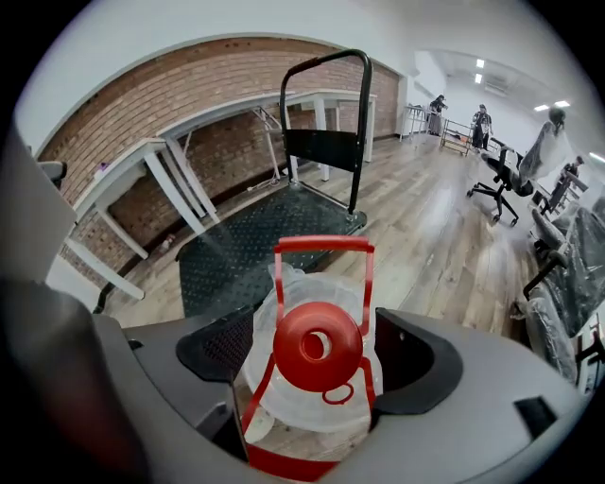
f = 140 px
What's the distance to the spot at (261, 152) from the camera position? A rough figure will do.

That's 49 in.

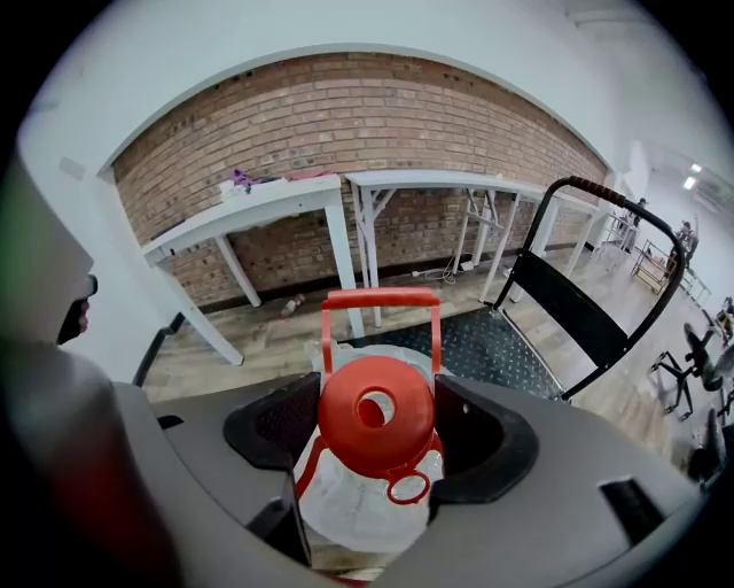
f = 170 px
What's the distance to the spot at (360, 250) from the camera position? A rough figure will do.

That's 41 in.

